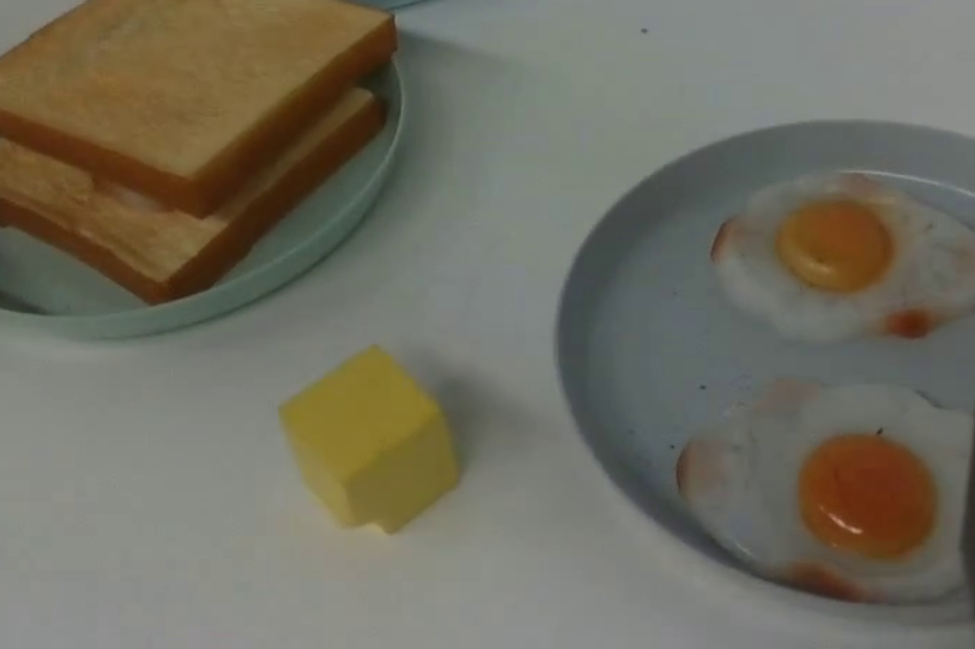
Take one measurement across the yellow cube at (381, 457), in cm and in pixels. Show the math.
Physical span ~ 4.8 cm
Edge pixels: (325, 375), (418, 511)
Span in pixels = sqrt((418 - 325)**2 + (511 - 375)**2) = 165 px
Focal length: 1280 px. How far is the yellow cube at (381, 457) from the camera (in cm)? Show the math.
Distance from the camera = focal length * physical span / span in pixels = 1280 * 4.8 / 165 = 37.2 cm
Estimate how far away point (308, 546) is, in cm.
37.0
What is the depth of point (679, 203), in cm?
44.1
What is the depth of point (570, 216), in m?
0.460
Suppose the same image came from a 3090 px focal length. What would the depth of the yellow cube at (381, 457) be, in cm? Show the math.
Distance from the camera = focal length * physical span / span in pixels = 3090 * 4.8 / 165 = 89.9 cm
